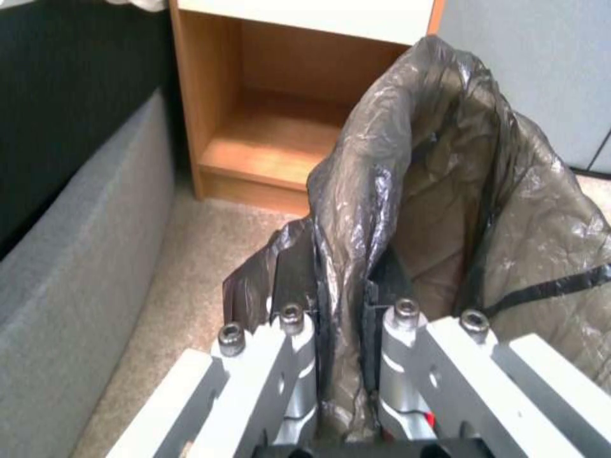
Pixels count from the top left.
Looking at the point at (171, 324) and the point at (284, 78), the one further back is the point at (284, 78).
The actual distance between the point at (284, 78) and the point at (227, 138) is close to 20.7 cm.
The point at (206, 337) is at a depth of 43.0 cm.
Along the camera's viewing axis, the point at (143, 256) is 43.8 cm out.
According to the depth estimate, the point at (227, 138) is 61.0 cm from the camera.
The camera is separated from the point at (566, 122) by 67.1 cm.
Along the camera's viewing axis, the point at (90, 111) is 33.1 cm out.
